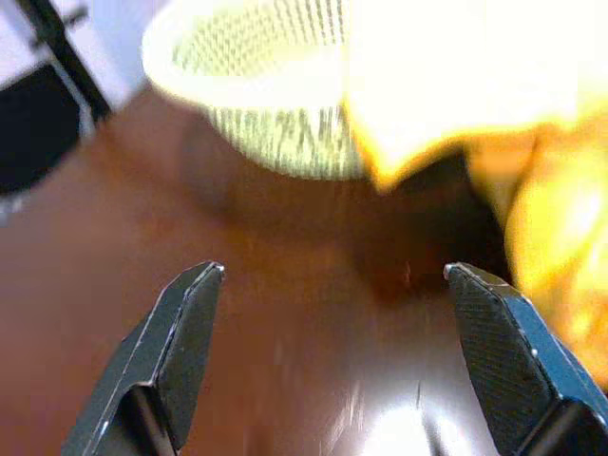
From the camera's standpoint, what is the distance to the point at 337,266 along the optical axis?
0.235m

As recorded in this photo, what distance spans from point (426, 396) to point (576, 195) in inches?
4.28

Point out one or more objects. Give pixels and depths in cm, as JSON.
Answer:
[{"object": "green basket", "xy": [256, 67], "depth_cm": 36.1}]

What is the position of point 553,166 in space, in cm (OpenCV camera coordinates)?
(10.8, -2.7, 16.9)

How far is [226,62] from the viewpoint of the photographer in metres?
0.339

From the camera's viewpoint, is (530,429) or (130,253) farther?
(130,253)

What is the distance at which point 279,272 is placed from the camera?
0.789 feet

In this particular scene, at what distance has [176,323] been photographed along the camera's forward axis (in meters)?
0.076

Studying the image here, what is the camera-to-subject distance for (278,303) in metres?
0.225

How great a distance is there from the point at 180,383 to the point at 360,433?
0.126 metres

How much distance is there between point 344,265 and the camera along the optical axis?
0.771 ft

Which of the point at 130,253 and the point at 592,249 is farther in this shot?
the point at 130,253

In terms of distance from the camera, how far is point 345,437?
17.3 centimetres

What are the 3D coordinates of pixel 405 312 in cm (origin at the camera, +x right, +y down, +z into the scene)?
(5.2, 4.5, 20.7)

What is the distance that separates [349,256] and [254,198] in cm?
9.3

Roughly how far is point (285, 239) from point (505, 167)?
136mm

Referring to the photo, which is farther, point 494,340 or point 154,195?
point 154,195

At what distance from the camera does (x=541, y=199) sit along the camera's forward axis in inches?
6.74
